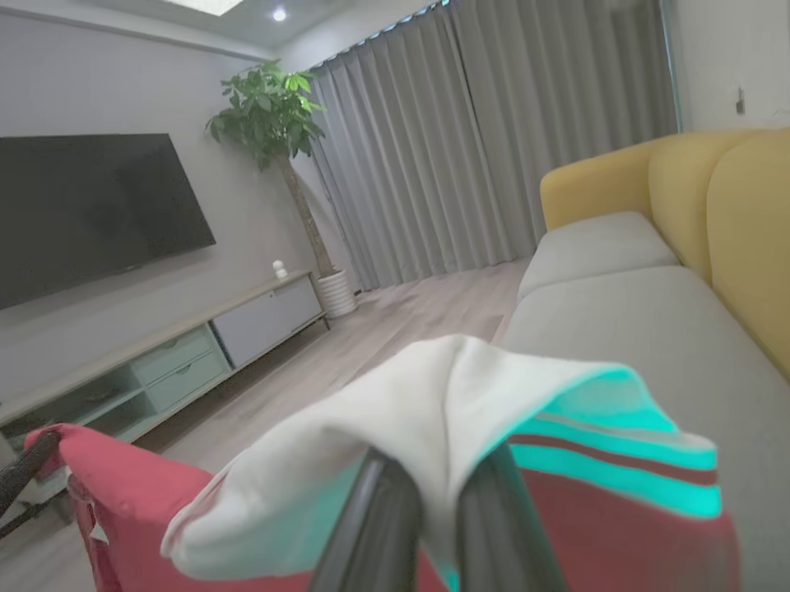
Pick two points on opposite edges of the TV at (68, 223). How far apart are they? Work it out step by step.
True size ≈ 71.0 cm
Endpoints: (43, 137), (86, 281)
Size in the image = √((86 − 43)² + (281 − 137)²) = 150 px
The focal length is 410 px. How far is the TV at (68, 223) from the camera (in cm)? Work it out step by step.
Distance = focal length × true size / size in the image = 410 × 71.0 / 150 = 194.1 cm
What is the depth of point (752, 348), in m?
0.733
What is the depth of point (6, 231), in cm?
168.1
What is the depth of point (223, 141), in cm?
290.1
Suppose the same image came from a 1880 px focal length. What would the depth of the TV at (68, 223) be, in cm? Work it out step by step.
Distance = focal length × true size / size in the image = 1880 × 71.0 / 150 = 889.9 cm
